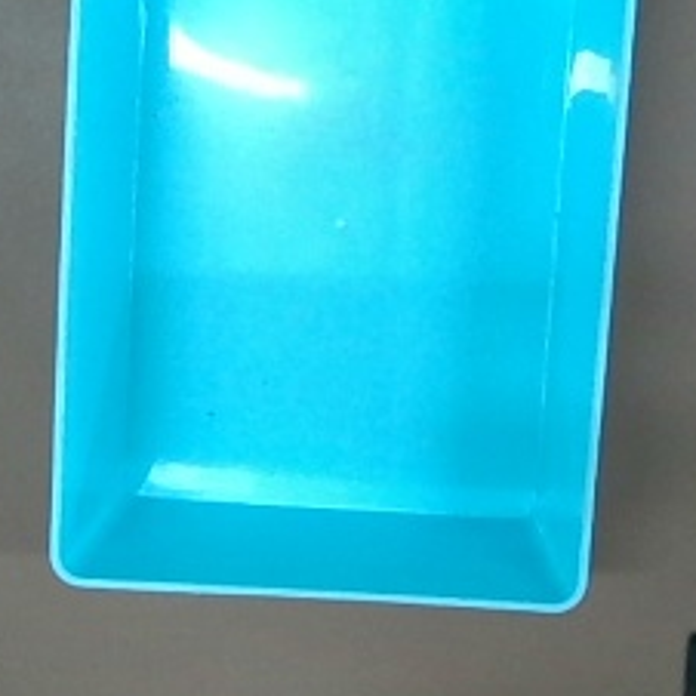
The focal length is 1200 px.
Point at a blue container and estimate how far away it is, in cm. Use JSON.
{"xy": [337, 238], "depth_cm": 62.3}
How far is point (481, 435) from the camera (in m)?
0.635
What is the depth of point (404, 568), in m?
0.572
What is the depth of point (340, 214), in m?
0.621
